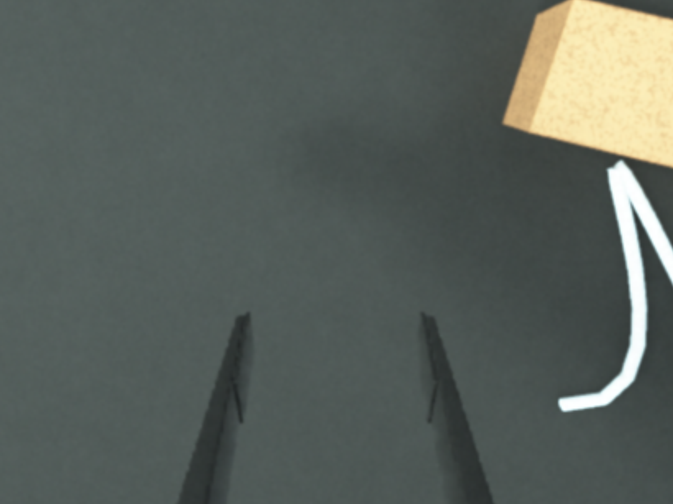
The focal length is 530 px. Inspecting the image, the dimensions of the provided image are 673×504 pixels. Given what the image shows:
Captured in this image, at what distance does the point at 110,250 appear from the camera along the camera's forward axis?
290 millimetres

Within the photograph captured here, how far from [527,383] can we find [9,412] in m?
0.307

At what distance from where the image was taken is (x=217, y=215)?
0.915 feet

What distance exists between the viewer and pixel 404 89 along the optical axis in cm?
25.1

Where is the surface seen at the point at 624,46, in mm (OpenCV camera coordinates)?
(104, -74, 191)

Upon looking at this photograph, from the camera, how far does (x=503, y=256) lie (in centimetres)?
27.1

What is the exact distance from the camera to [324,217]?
27.4 cm

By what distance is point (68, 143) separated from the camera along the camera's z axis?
27.5cm

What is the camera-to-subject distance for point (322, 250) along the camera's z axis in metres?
0.279

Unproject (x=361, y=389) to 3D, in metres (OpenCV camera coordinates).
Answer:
(0.014, 0.077, 0.301)

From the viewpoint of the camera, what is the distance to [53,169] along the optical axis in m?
0.280

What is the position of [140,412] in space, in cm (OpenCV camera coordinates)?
(-11.7, 9.5, 32.0)

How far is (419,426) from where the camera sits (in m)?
0.305
